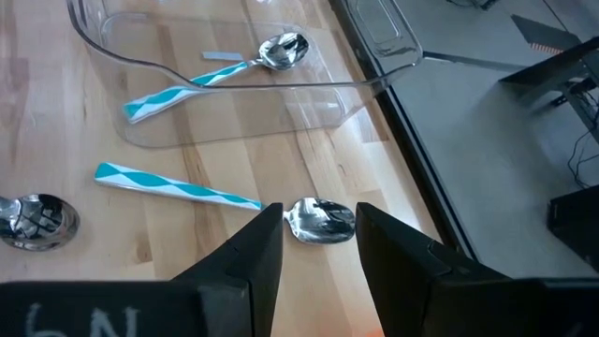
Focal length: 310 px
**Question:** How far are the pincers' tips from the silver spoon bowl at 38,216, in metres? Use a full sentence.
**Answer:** Measured at the fingertips, my distance to the silver spoon bowl at 38,216 is 0.172 metres.

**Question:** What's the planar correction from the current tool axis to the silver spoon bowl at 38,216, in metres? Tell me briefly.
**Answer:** Shift 0.159 metres to the left and 0.032 metres down.

